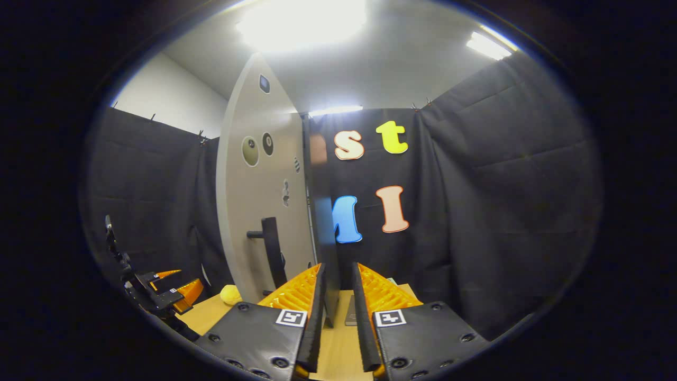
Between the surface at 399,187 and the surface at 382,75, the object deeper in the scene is the surface at 382,75.
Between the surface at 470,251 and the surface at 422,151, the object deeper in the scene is the surface at 422,151.
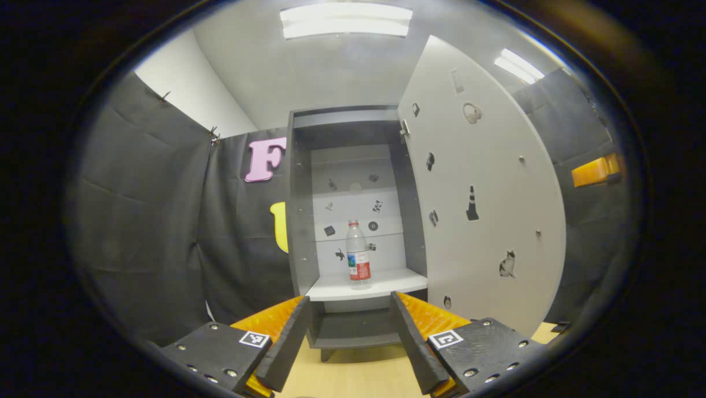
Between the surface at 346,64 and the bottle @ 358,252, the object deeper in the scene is the surface at 346,64.
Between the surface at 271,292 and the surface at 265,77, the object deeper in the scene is the surface at 265,77.
